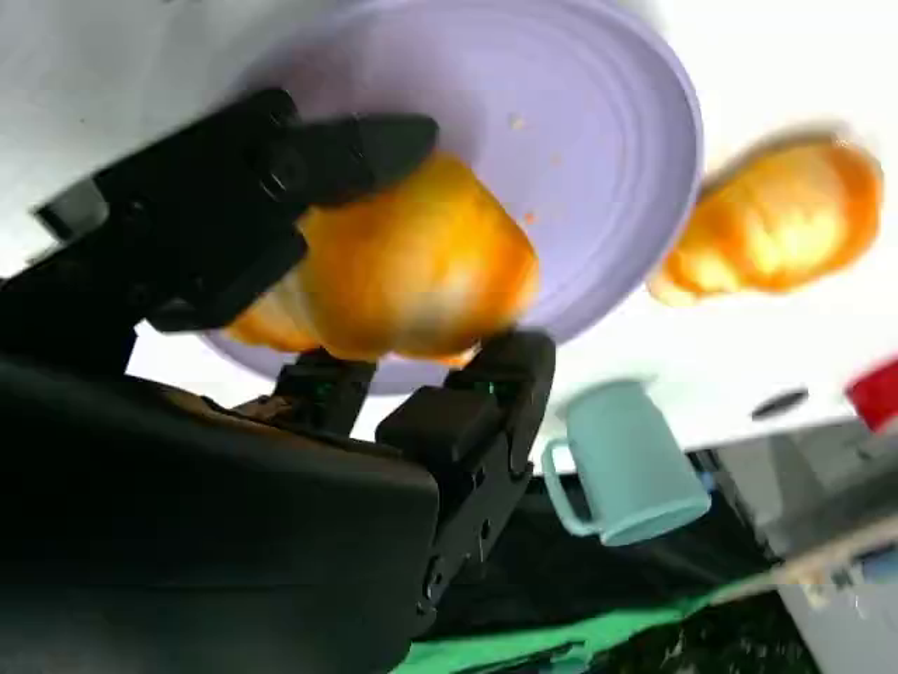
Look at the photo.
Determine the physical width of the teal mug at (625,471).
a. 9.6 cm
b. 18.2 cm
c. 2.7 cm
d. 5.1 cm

a

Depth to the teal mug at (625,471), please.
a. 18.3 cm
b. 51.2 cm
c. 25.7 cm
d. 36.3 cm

d

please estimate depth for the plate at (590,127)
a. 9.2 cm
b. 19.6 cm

b

